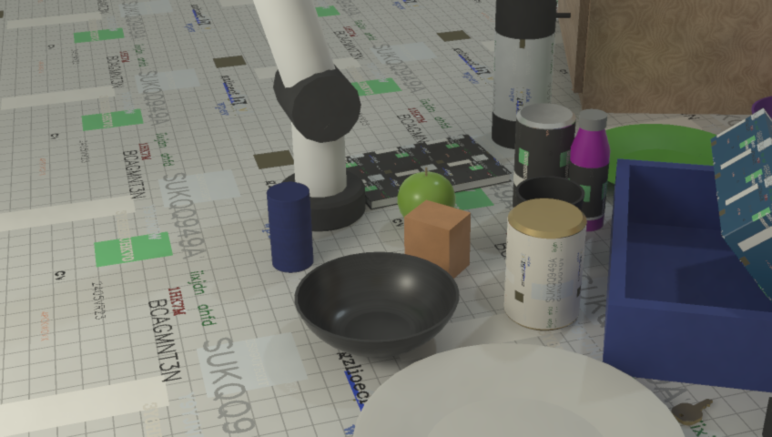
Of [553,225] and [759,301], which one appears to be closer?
[553,225]

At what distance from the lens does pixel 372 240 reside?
3.920 ft

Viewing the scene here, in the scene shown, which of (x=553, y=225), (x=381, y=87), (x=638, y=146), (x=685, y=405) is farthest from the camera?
(x=381, y=87)

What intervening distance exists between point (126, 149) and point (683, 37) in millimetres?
757

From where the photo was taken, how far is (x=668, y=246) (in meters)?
1.167

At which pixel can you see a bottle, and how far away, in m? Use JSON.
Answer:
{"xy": [591, 165], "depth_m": 1.164}

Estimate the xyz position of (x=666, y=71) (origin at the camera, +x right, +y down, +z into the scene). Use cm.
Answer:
(38.3, -20.0, 146.0)

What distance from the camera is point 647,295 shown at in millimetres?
1082

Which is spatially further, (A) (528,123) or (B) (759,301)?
(A) (528,123)

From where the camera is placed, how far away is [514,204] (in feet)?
4.059

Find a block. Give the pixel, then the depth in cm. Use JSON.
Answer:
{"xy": [439, 236], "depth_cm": 109.5}

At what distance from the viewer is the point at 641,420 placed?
89.5 cm

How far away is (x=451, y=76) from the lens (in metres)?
1.629

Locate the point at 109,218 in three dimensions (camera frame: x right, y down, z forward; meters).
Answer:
(-0.323, -0.001, 1.253)

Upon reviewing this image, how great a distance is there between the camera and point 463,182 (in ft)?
4.233

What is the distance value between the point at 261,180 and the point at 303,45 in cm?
25.7

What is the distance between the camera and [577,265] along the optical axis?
101.0 centimetres

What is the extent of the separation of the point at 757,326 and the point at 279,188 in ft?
1.618

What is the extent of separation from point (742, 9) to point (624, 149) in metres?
0.252
